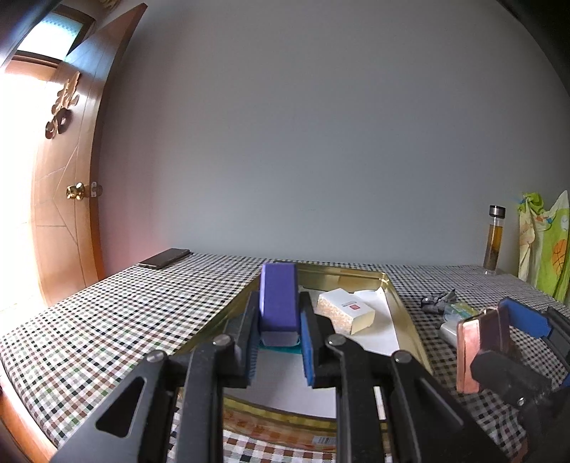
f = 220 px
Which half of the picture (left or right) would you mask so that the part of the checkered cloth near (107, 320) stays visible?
Right.
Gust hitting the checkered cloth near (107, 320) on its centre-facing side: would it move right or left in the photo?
Left.
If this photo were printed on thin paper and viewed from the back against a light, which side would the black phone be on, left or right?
Right.
